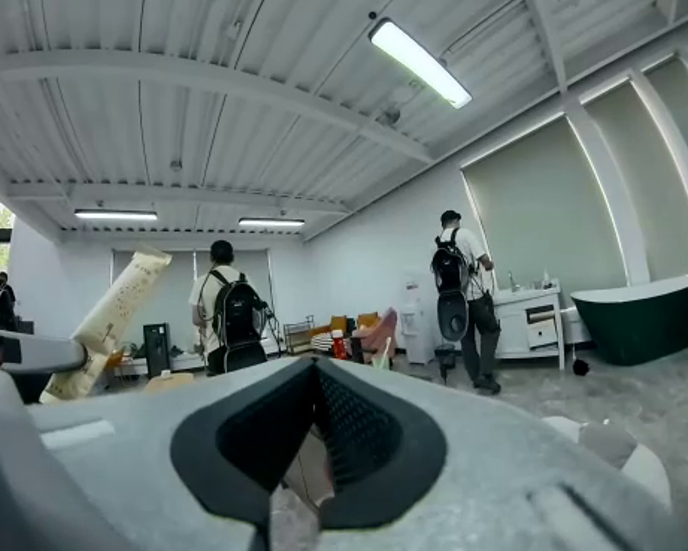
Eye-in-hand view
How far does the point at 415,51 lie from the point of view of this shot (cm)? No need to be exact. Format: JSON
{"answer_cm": 106}
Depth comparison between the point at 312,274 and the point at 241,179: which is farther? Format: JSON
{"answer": "point at 312,274"}
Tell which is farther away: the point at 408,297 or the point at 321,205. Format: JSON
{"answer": "point at 321,205"}
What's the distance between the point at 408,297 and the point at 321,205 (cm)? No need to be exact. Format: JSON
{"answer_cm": 219}
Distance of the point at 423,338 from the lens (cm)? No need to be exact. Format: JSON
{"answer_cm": 316}
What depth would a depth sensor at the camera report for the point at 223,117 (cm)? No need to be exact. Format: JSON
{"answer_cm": 162}
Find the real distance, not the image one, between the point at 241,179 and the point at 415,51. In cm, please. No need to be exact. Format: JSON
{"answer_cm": 258}
